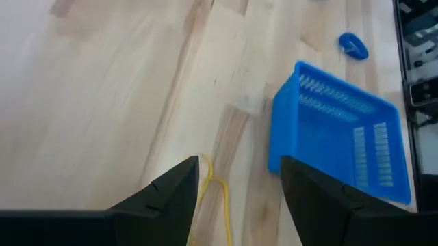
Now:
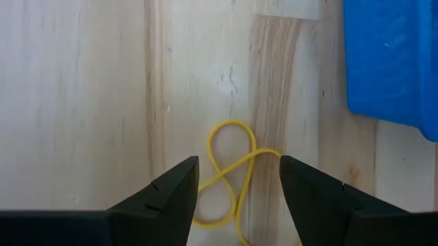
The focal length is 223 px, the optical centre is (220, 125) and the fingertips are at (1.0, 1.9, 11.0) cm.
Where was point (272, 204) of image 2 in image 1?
[213, 217]
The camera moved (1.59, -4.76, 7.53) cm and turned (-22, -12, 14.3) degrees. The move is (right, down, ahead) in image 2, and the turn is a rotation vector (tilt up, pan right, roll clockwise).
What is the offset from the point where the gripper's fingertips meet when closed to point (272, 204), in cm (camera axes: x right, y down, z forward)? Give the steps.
Match in image 1: (213, 217)
Lens distortion: small
Without the rotation = (213, 217) rotated by (22, 12, -14.3) degrees = (270, 121)
Shift in y = 121 − 204 = -83 px
Pixels from centre = 121 − 125 = -4 px
Depth = (focal length × move down − pixels from centre × move ahead) ÷ shift = (223 × (-4.76) − (-4) × 7.53) ÷ (-83) = (-1061.48 − (-30.12)) ÷ (-83) = -1031.36 ÷ (-83) = 12.4 cm
Right of the camera = (x − centre x) × depth ÷ focal length = (272 − 220) × 12.4 ÷ 223 = 2.9 cm
Down from the camera = (y − centre y) × depth ÷ focal length = (204 − 125) × 12.4 ÷ 223 = 4.4 cm
From the fingertips = (right, down, depth) − fingertips = (2.9, 4.4, 12.4) − (1.0, 1.9, 11.0) = (1.9, 2.5, 1.4) cm
Between the fingers? no
